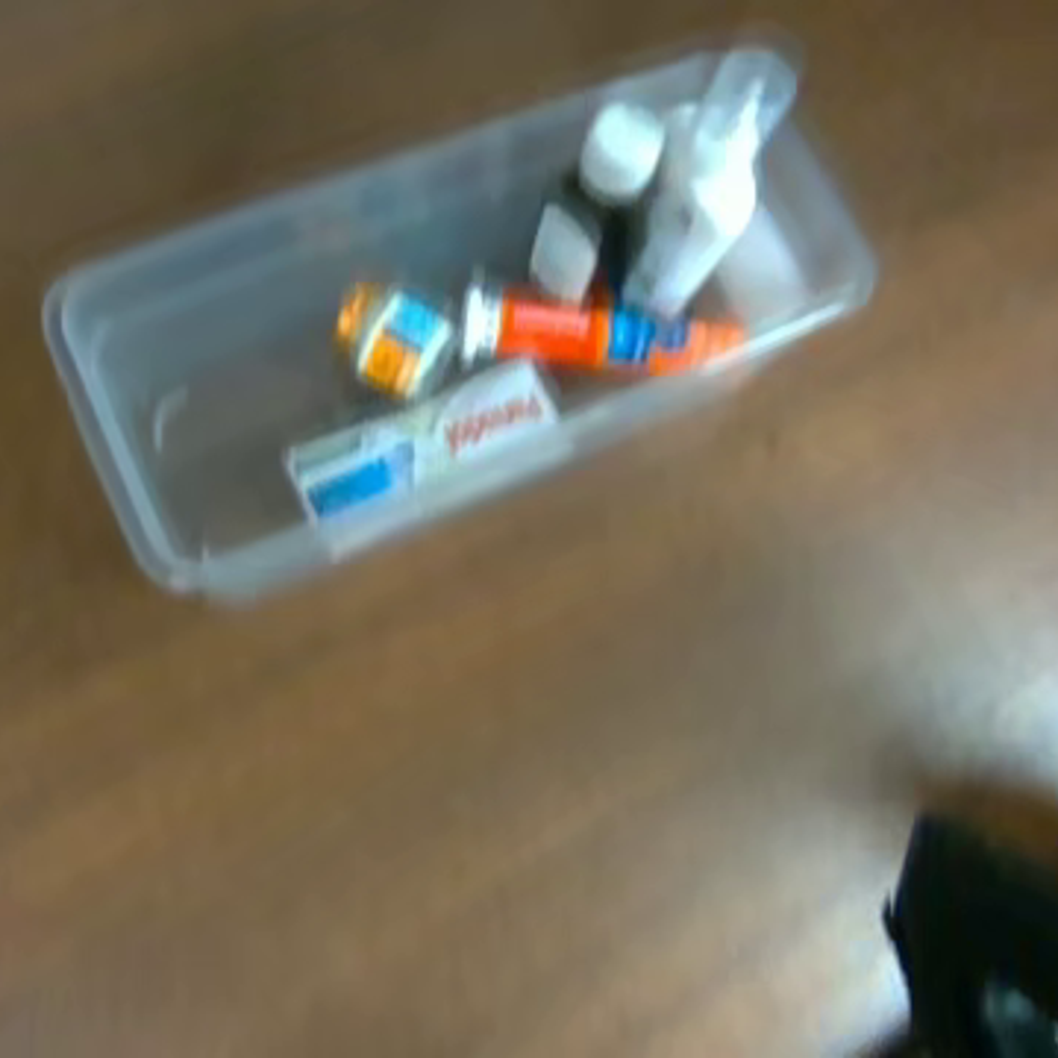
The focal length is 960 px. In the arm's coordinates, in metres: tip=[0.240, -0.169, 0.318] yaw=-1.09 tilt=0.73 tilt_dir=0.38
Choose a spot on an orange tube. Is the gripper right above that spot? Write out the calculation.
Orange tube: at (571, 336)
Spot straight below the gripper: (366, 812)
Error right in the picture ≈ 0.090 m
Error up in the picture ≈ 0.219 m
Picture right, in the arm's axes = (cos(yaw), sin(yaw)) = (cos(-1.09), sin(-1.09)) = (0.462, -0.887)
Picture up, in the arm's axes = (-sin(yaw), cos(yaw)) = (0.887, 0.462)
Move = error right * picture right + error up * picture up = 0.090 * (0.462, -0.887) + 0.219 * (0.887, 0.462) = (0.236, 0.021) m
Target = tip + move = (0.240, -0.169) + (0.236, 0.021) = (0.476, -0.148) m
Distance to move = sqrt(0.236^2 + 0.021^2) = 0.237 m
Lined up (within 0.02 m)? 0.237 >= 0.02, so no
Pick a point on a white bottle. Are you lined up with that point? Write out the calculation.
White bottle: at (700, 207)
Spot straight below the gripper: (366, 812)
Error right in the picture ≈ 0.131 m
Error up in the picture ≈ 0.249 m
Picture right, in the arm's axes = (cos(yaw), sin(yaw)) = (cos(-1.09), sin(-1.09)) = (0.462, -0.887)
Picture up, in the arm's axes = (-sin(yaw), cos(yaw)) = (0.887, 0.462)
Move = error right * picture right + error up * picture up = 0.131 * (0.462, -0.887) + 0.249 * (0.887, 0.462) = (0.281, -0.001) m
Target = tip + move = (0.240, -0.169) + (0.281, -0.001) = (0.521, -0.170) m
Distance to move = sqrt(0.281^2 + (-0.001)^2) = 0.281 m
Lined up (within 0.02 m)? 0.281 >= 0.02, so no
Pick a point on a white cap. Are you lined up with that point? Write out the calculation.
White cap: at (624, 145)
Spot straight below the gripper: (366, 812)
Error right in the picture ≈ 0.092 m
Error up in the picture ≈ 0.258 m
Picture right, in the arm's axes = (cos(yaw), sin(yaw)) = (cos(-1.09), sin(-1.09)) = (0.462, -0.887)
Picture up, in the arm's axes = (-sin(yaw), cos(yaw)) = (0.887, 0.462)
Move = error right * picture right + error up * picture up = 0.092 * (0.462, -0.887) + 0.258 * (0.887, 0.462) = (0.271, 0.038) m
Target = tip + move = (0.240, -0.169) + (0.271, 0.038) = (0.511, -0.131) m
Distance to move = sqrt(0.271^2 + 0.038^2) = 0.274 m
Lined up (within 0.02 m)? 0.274 >= 0.02, so no
